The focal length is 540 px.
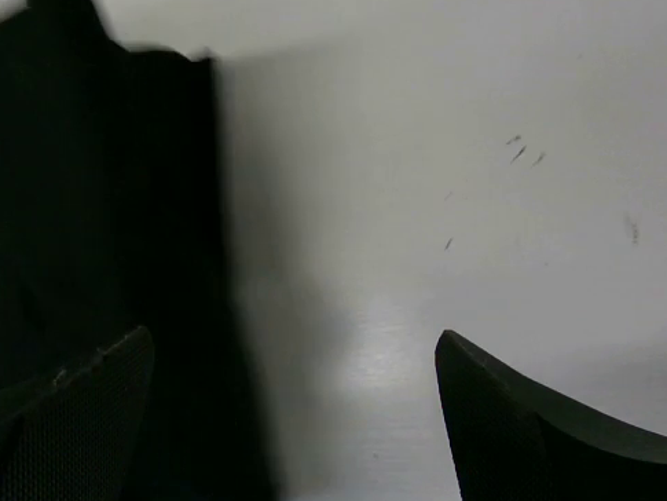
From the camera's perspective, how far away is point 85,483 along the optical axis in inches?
4.07

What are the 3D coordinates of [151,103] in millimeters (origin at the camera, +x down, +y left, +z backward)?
(-112, 139, -411)

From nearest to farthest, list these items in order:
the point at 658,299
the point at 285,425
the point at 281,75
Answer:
the point at 658,299 → the point at 285,425 → the point at 281,75

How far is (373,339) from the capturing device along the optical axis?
39.8 cm

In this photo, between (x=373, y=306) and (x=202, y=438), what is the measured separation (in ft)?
0.504

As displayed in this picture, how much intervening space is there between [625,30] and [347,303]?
276 millimetres

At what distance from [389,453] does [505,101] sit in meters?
0.269

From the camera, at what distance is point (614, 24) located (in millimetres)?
393

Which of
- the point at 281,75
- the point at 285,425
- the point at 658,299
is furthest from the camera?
the point at 281,75

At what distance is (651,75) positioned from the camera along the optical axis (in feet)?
1.245

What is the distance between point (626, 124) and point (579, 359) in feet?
0.538

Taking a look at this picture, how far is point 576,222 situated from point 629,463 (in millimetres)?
341

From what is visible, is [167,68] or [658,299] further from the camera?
[167,68]

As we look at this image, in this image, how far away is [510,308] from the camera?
375 millimetres

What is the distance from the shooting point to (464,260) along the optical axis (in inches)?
15.38

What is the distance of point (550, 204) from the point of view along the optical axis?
1.252ft

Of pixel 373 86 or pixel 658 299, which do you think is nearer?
pixel 658 299

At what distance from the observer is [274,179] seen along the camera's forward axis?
1.464 feet

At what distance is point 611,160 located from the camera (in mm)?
376

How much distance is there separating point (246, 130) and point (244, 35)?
9.0cm

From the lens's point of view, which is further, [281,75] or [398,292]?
[281,75]

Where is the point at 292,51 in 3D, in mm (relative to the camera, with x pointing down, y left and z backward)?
(-169, 36, -465)

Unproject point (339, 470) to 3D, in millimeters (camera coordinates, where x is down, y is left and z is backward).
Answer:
(160, -4, -386)
